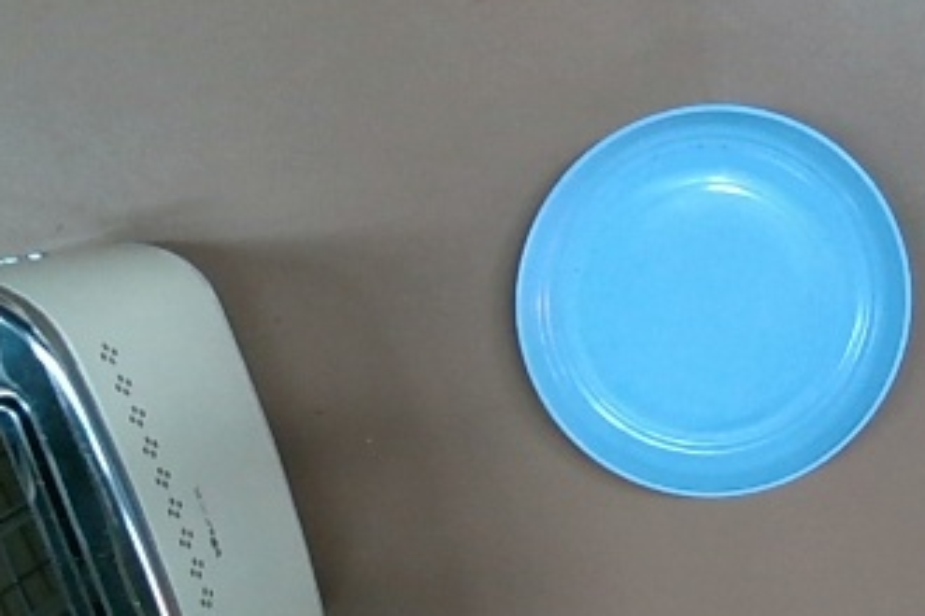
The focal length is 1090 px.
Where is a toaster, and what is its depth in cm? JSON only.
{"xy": [54, 415], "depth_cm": 38.9}
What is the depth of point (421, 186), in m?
0.554
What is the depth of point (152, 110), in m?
0.543
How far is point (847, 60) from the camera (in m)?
0.546
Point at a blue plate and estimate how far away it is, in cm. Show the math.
Pixel: (713, 273)
Edge pixels: (517, 301), (909, 301)
Size in the image = 909 - 517 = 392 px
True size ≈ 19.8 cm
Distance from the camera = focal length × true size / size in the image = 1090 × 19.8 / 392 = 55.1 cm
